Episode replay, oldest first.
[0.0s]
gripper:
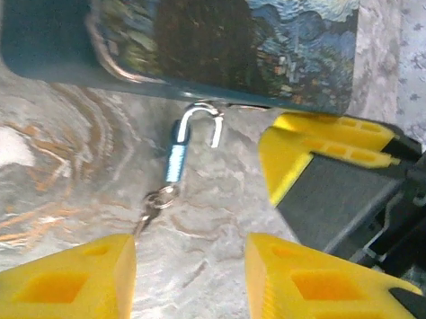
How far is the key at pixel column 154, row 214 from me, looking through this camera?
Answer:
Roughly 203 mm
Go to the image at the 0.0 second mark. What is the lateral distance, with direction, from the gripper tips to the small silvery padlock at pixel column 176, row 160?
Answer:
Left 8 mm
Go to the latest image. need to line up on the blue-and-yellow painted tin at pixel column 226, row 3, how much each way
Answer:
Right 12 mm; up 56 mm
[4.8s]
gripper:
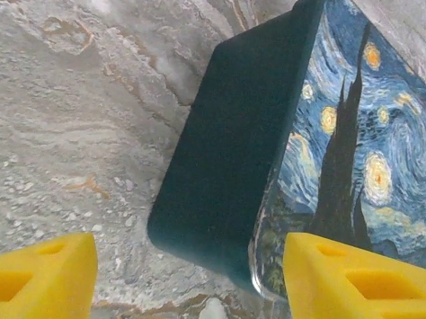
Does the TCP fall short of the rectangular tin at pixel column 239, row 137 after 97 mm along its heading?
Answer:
No
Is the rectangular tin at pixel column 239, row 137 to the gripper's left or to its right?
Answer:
Right
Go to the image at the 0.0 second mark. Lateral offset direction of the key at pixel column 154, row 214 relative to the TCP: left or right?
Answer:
Left
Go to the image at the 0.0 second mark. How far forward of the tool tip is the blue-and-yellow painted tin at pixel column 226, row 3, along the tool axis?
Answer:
Roughly 55 mm
